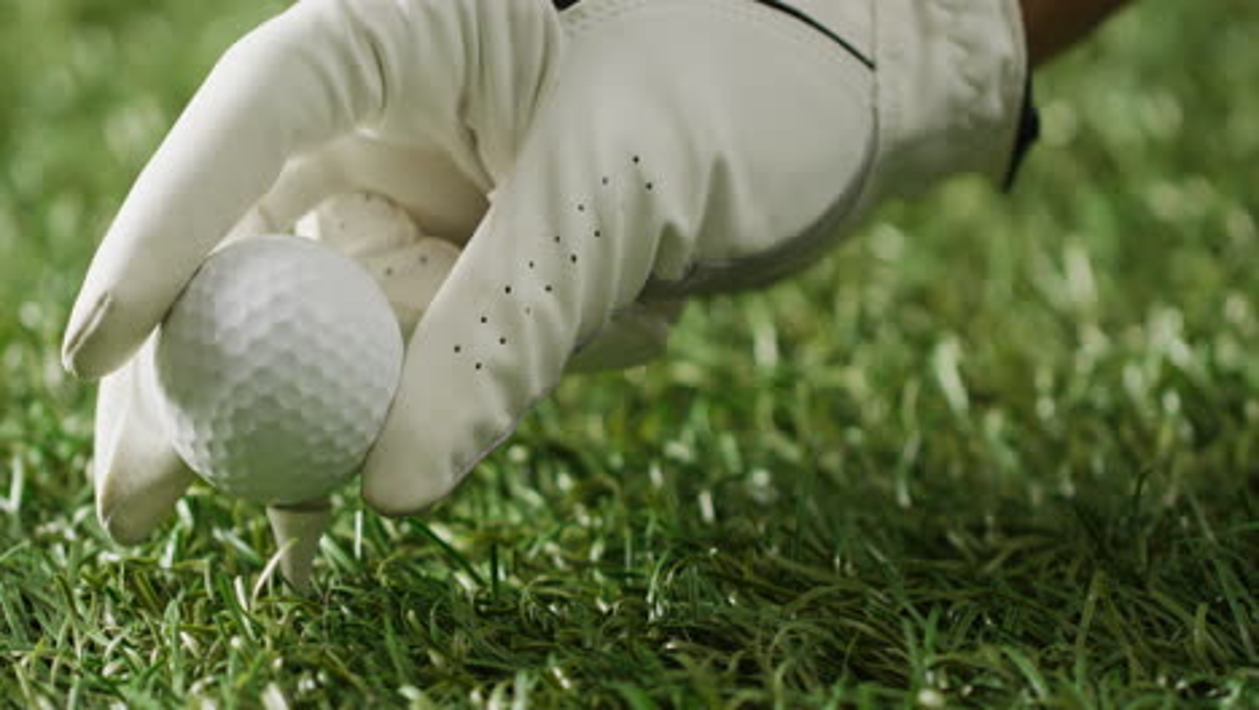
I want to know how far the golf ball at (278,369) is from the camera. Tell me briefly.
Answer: 344 millimetres, roughly.
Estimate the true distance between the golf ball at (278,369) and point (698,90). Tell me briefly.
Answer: Close to 93 millimetres.
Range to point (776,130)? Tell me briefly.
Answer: Looks like 393 millimetres.
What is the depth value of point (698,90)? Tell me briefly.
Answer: About 383 millimetres.
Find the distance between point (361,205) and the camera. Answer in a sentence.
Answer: It's about 398 millimetres away.
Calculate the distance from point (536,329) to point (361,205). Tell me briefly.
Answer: Straight line: 51 millimetres.
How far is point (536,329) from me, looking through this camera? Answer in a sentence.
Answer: Point (536,329) sits about 368 millimetres away.
